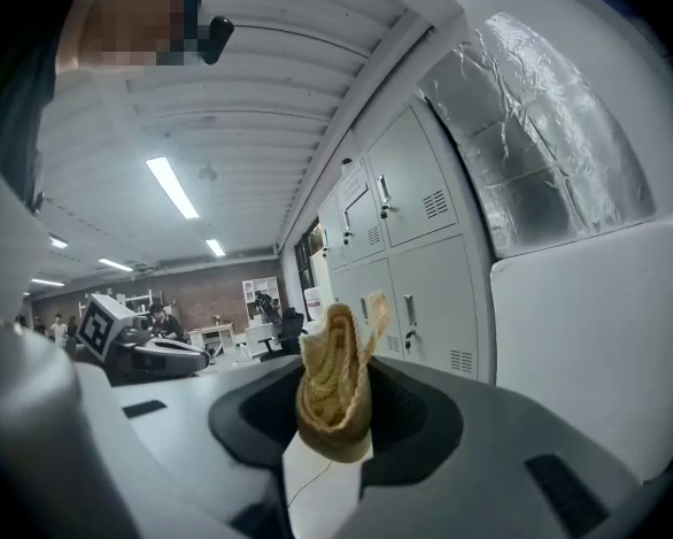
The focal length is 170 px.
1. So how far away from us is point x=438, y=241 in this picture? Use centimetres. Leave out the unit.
44.7
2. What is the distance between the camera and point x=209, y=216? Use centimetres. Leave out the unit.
269.0
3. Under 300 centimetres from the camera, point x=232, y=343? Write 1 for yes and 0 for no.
0
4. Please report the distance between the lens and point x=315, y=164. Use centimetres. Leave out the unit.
194.6
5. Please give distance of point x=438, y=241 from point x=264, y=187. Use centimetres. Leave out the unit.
264.0
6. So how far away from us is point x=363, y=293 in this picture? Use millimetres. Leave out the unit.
823
